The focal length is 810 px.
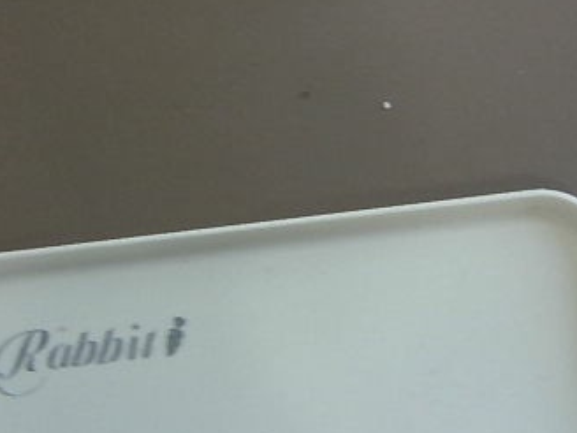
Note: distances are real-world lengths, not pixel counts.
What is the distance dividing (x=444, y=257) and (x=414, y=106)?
0.228 ft

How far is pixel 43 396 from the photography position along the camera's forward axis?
0.37m

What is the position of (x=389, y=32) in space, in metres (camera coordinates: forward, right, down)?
(0.372, 0.047, -0.085)

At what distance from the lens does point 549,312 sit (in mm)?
367

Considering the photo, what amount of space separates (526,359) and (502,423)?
1.15 inches

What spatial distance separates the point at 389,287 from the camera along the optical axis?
367mm

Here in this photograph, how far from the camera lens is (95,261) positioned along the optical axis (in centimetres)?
36.7

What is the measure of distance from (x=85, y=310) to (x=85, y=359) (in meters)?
0.02

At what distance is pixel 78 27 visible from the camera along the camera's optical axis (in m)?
0.37

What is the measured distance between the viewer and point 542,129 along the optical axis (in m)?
0.37

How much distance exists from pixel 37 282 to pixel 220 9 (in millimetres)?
150

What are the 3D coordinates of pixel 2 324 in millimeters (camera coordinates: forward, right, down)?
(368, -127, 48)

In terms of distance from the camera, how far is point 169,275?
0.37 metres

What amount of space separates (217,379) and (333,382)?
0.05 meters

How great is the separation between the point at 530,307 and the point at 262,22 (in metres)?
0.18

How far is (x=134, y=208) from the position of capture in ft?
1.22

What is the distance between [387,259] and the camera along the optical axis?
36.8 cm

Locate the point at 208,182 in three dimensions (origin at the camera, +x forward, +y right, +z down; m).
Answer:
(0.371, -0.037, -0.016)
